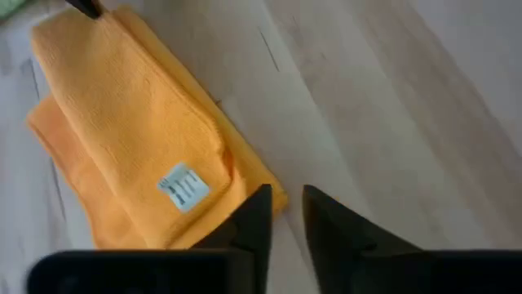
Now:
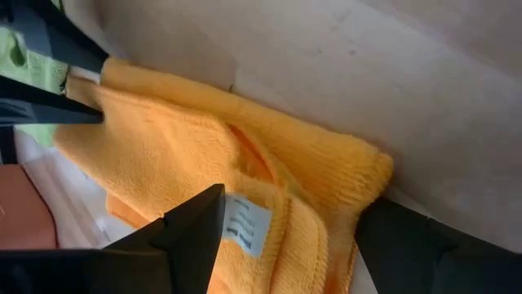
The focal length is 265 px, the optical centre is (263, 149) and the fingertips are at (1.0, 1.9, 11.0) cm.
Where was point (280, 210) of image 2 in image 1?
[218, 190]
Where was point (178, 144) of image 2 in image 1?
[161, 111]
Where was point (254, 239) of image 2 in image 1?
[189, 201]
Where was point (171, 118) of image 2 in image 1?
[173, 94]
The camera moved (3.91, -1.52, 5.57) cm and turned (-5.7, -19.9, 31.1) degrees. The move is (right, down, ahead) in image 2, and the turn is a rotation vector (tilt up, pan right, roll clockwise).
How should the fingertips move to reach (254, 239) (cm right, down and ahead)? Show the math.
In image 1: (189, 201)
Lens distortion: small
Corrected for the turn = (189, 201) rotated by (5.7, 19.9, -31.1) degrees = (308, 180)
Parallax in y = 180 - 239 = -59 px
Pixels from centre = 180 - 149 = 31 px
Depth = (focal length * move down - pixels from centre * move ahead) / parallax = (265 * (-1.52) - 31 * 5.57) / (-59) = (-402.8 - 172.67) / (-59) = -575.47 / (-59) = 9.8 cm
Right of the camera = (x - centre x) * depth / focal length = (254 - 263) * 9.8 / 265 = -0.3 cm
Down from the camera = (y - centre y) * depth / focal length = (239 - 149) * 9.8 / 265 = 3.3 cm
Offset = (right, down, depth) - fingertips = (-0.3, 3.3, 9.8) - (1.0, 1.9, 11.0) = (-1.3, 1.4, -1.2) cm
Between the fingers? yes
